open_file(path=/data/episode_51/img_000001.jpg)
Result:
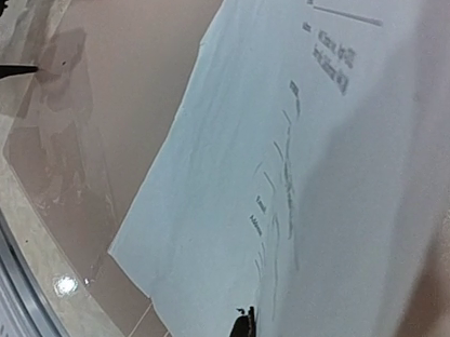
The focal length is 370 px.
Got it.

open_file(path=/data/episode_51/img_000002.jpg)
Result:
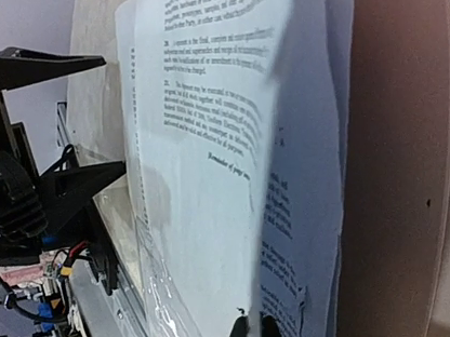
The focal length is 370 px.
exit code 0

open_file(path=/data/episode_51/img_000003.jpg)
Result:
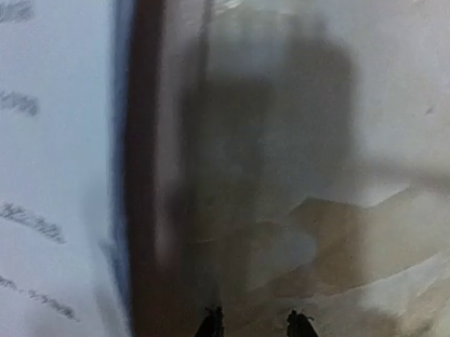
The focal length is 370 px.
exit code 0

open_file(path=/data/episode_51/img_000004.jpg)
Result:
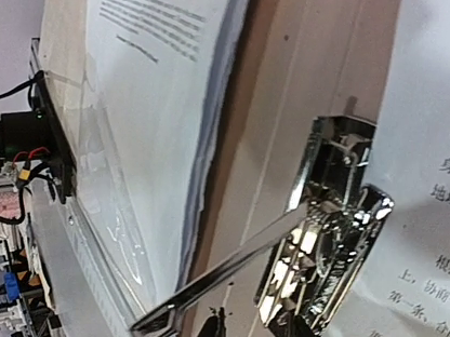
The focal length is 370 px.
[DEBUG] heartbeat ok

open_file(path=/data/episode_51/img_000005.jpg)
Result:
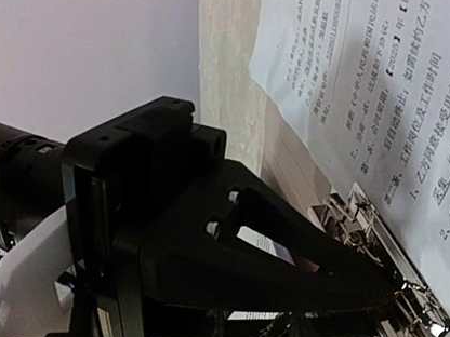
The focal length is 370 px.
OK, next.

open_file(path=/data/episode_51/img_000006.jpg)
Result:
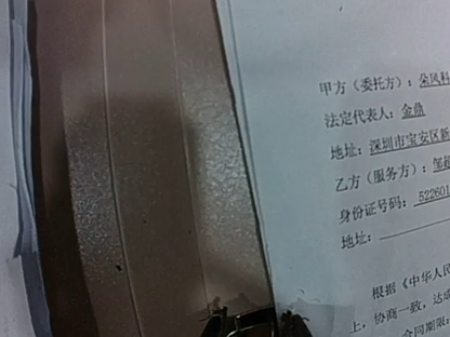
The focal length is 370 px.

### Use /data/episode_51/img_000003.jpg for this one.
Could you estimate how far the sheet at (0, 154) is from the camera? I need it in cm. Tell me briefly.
Relative to the camera, the sheet at (0, 154) sits at a depth of 8.1cm.

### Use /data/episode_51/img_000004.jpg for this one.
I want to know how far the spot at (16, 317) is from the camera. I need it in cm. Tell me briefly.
The distance between the lens and the spot at (16, 317) is 268.9cm.

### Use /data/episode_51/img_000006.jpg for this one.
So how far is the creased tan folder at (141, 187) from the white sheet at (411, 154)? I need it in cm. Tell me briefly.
distance from the creased tan folder at (141, 187) to the white sheet at (411, 154) is roughly 8.1cm

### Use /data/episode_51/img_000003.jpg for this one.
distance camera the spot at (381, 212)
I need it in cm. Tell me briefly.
From the lens, the spot at (381, 212) is about 8.4cm away.

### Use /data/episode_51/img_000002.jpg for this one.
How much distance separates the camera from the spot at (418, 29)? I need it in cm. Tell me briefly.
The depth of the spot at (418, 29) is 8.2cm.

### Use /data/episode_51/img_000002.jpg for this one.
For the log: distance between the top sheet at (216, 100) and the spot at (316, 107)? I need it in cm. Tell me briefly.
Going straight from the top sheet at (216, 100) to the spot at (316, 107) covers 5.8cm.

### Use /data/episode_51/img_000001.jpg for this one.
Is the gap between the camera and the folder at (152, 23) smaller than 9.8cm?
no

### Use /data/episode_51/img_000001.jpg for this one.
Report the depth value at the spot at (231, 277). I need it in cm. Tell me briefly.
The camera sees the spot at (231, 277) at a depth of 18.5cm.

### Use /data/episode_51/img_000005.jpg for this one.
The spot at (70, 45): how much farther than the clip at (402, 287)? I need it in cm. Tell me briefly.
Compared with the clip at (402, 287), the spot at (70, 45) is farther from the lens by 45.7cm.

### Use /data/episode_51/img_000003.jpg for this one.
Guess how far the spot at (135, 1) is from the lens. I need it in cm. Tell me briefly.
The depth of the spot at (135, 1) is 7.0cm.

